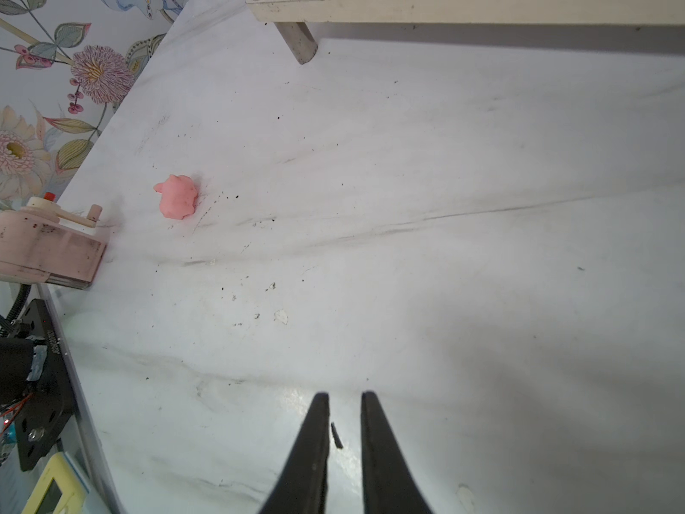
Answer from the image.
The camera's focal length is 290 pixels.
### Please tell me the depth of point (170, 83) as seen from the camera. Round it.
0.42 m.

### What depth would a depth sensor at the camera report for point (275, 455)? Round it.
0.18 m.

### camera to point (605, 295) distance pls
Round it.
0.13 m.

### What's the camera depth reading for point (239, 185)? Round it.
0.27 m.

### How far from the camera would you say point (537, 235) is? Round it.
0.15 m.

